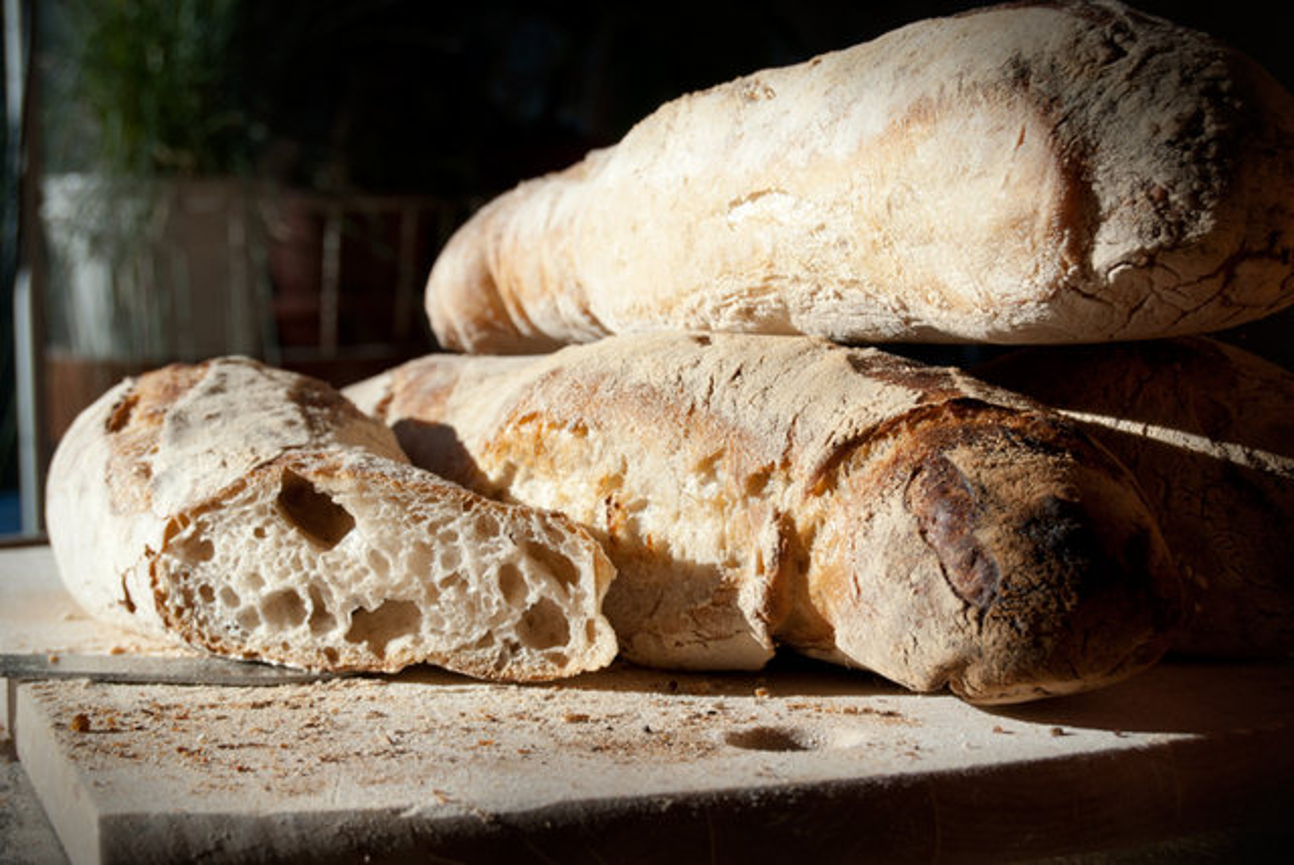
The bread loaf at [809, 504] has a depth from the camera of 48.4 centimeters.
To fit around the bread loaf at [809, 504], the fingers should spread 9.2 centimeters.
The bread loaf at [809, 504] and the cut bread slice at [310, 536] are 14.7 centimeters apart.
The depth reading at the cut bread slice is 51.1 centimeters.
